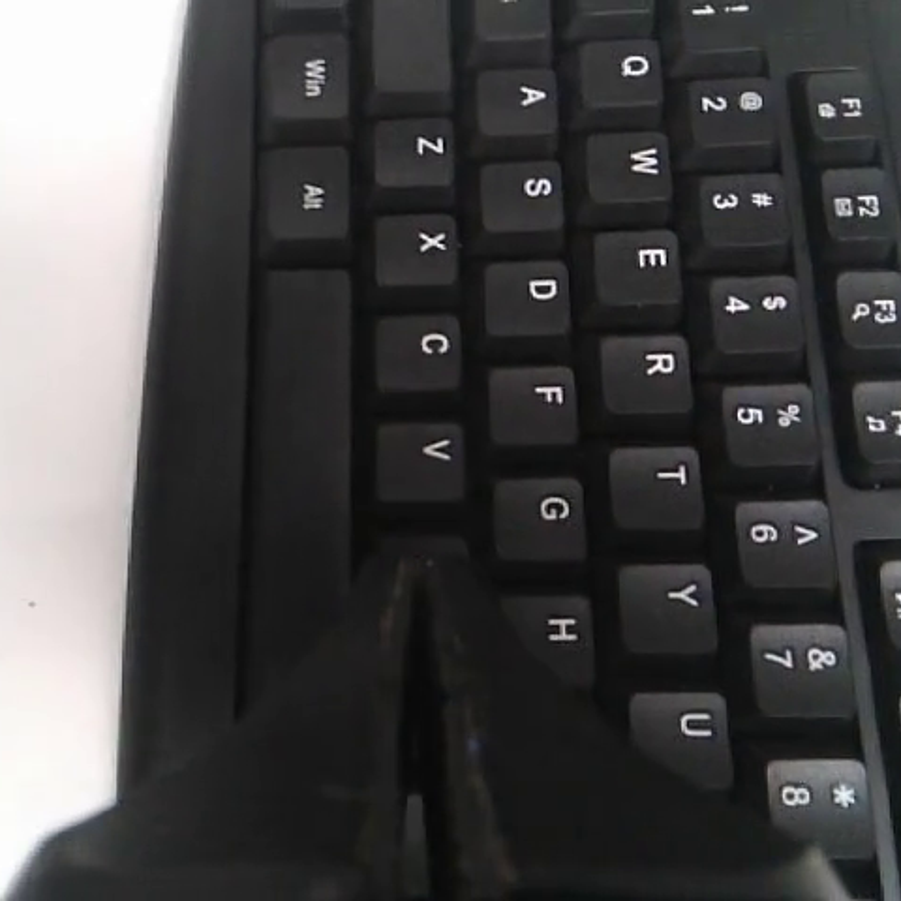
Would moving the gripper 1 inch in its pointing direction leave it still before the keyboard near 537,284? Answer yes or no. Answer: yes
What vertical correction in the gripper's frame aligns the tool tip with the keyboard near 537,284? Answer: 1.5 inches up
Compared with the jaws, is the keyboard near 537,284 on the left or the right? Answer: right
